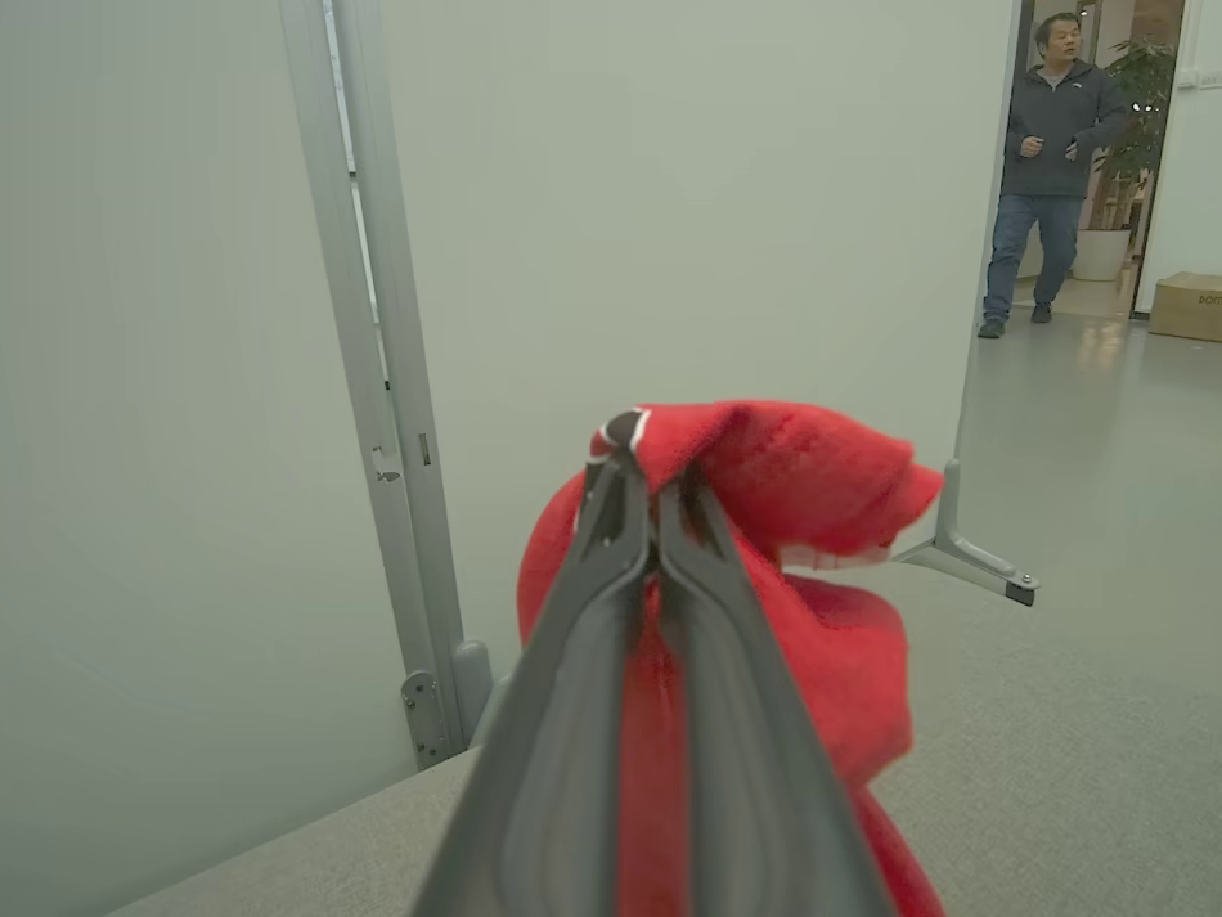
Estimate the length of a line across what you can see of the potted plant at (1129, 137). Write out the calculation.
Real size ≈ 141.2 cm
Opposite edges: (1106, 279), (1146, 38)
Size in pixels = √((1146 − 1106)² + (279 − 38)²) = 244 px
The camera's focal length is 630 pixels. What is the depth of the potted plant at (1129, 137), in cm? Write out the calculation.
Distance from the camera = focal length × real size / size in pixels = 630 × 141.2 / 244 = 364.6 cm
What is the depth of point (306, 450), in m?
0.569
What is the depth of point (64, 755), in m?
0.515
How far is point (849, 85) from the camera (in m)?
0.819
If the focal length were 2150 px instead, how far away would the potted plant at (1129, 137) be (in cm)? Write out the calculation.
Distance from the camera = focal length × real size / size in pixels = 2150 × 141.2 / 244 = 1244.2 cm
